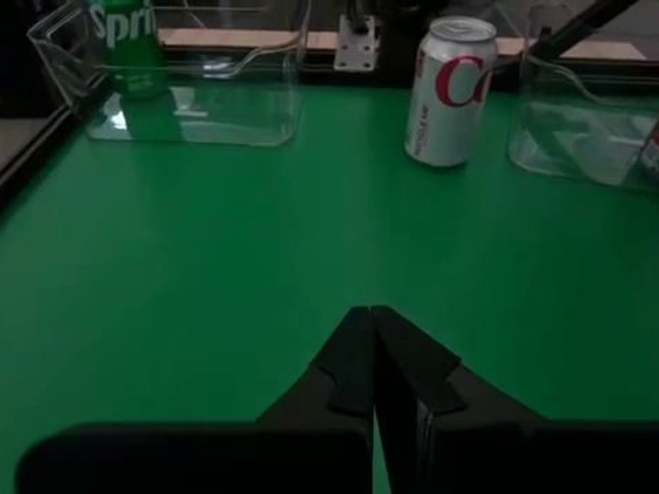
Need to know the nearer one: the point at (x=316, y=346) or the point at (x=339, y=340).
The point at (x=339, y=340)
For the point at (x=210, y=310) and the point at (x=420, y=353), whose distance to the camera is larger?
The point at (x=210, y=310)
Let me know the depth of the point at (x=459, y=246). (Unit: inches) Round it.
About 14 in
What's the straight distance from the point at (x=316, y=346) over to the point at (x=339, y=340) in inches? Round it.
About 9 in
Does the point at (x=223, y=199) fall at a range of less than 7.7 in from the camera?
No
